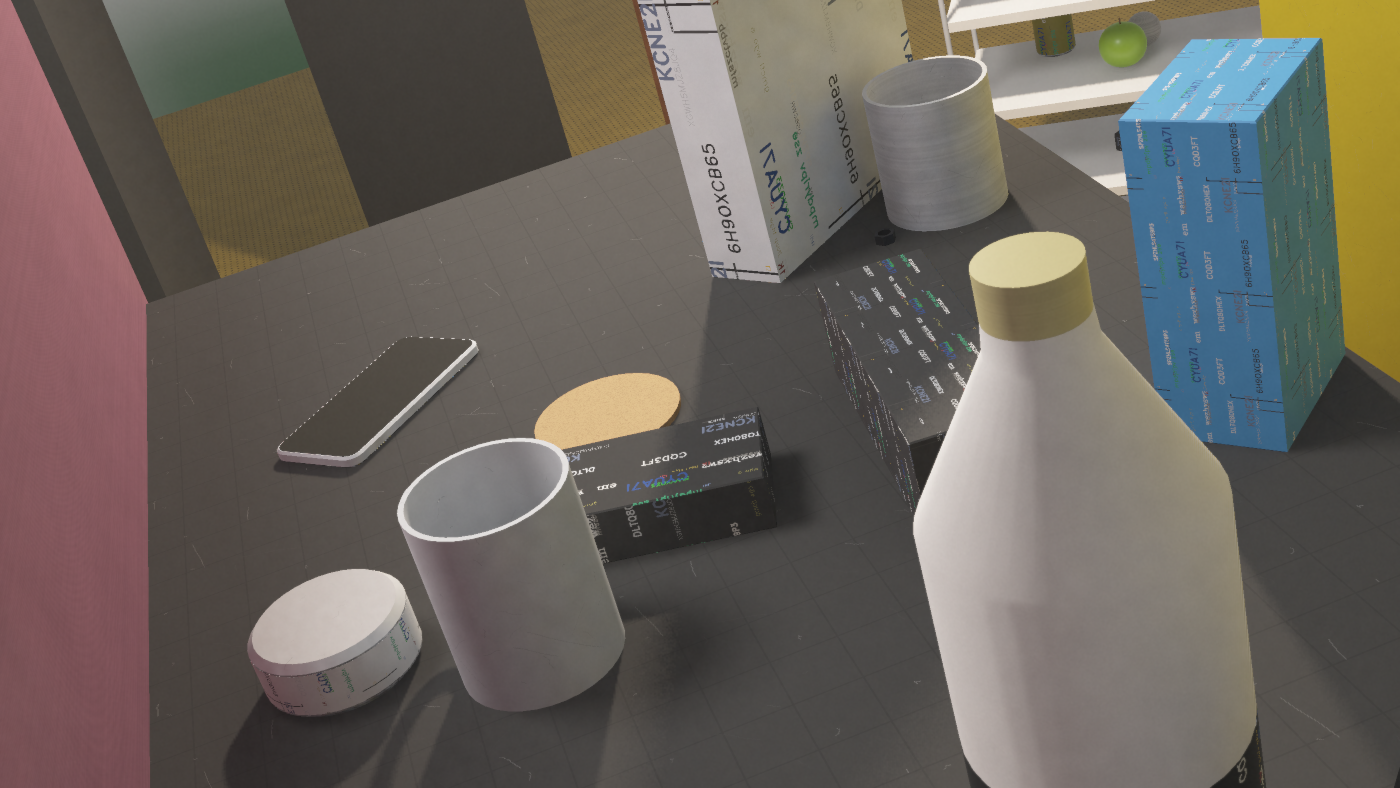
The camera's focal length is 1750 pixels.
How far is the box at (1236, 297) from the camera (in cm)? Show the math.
Real span ≈ 20.5 cm
Edge pixels: (1217, 39), (1247, 446)
Span in pixels = √((1247 − 1217)² + (446 − 39)²) = 408 px
Distance from the camera = focal length × real span / span in pixels = 1750 × 20.5 / 408 = 87.9 cm
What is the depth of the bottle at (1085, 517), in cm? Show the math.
Real span ≈ 8.6 cm
Edge pixels: (914, 537), (1232, 500)
Span in pixels = √((1232 − 914)² + (537 − 500)²) = 320 px
Distance from the camera = focal length × real span / span in pixels = 1750 × 8.6 / 320 = 47.0 cm
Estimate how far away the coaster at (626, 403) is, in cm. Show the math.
Real span ≈ 9.0 cm
Edge pixels: (536, 423), (678, 392)
Span in pixels = √((678 − 536)² + (423 − 392)²) = 145 px
Distance from the camera = focal length × real span / span in pixels = 1750 × 9.0 / 145 = 108.6 cm
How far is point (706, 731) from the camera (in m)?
0.806
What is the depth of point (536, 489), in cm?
88.1
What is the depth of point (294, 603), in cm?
91.9
